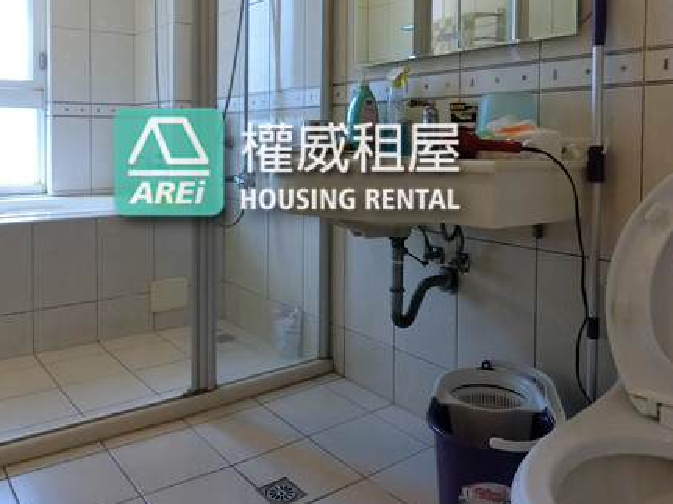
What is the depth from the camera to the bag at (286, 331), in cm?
235.7
